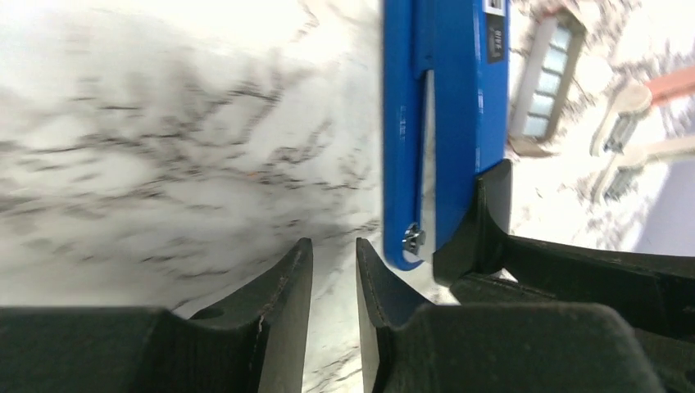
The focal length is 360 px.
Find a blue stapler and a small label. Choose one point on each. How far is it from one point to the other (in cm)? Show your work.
Blue stapler: pixel (445, 34), depth: about 12.4 cm
Small label: pixel (493, 20), depth: about 12.1 cm
Difference across the image: about 1.6 cm
Depth difference = 12.4 - 12.1 = 0.3 cm
Total distance = sqrt(difference across the image^2 + depth difference^2) = sqrt(1.6^2 + 0.3^2) = 1.6 cm
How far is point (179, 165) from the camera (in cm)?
11.1
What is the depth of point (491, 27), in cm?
12.1
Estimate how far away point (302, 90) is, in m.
0.128
